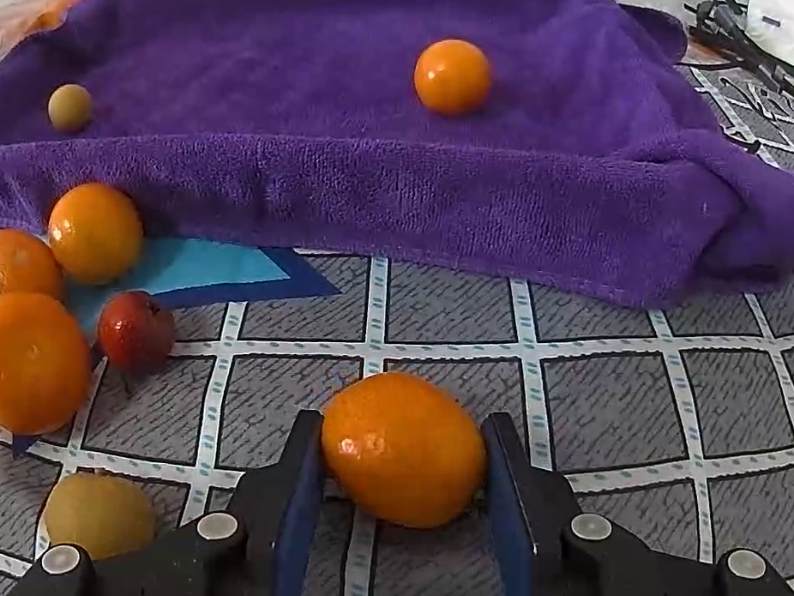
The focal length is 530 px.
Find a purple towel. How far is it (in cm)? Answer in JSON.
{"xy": [257, 112], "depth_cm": 21.5}
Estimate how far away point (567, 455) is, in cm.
12.2
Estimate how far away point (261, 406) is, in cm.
13.2
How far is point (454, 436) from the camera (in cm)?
10.1
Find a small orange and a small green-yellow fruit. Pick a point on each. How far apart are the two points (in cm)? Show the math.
Small orange: at (400, 442), depth ≈ 9.8 cm
Small green-yellow fruit: at (105, 515), depth ≈ 9.5 cm
Offset across the image ≈ 6.8 cm
Depth offset = 9.8 − 9.5 = 0.3 cm
Total distance = √(offset across the image² + depth offset²) = √(6.8² + 0.3²) = 6.8 cm
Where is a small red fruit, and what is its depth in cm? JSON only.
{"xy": [134, 325], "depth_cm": 12.9}
